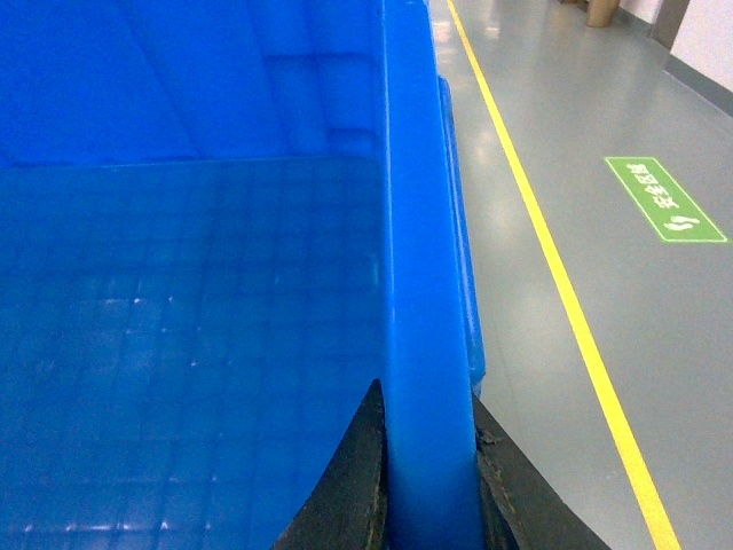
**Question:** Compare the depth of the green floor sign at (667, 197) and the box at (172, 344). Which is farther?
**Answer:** the green floor sign

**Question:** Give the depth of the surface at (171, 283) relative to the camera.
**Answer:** 28.0 centimetres

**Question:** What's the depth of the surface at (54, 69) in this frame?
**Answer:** 25.4 centimetres

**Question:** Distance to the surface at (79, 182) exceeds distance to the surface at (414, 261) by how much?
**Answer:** 22.0 centimetres

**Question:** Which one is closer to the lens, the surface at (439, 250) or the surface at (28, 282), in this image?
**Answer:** the surface at (439, 250)

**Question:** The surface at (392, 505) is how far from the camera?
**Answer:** 7.3 centimetres

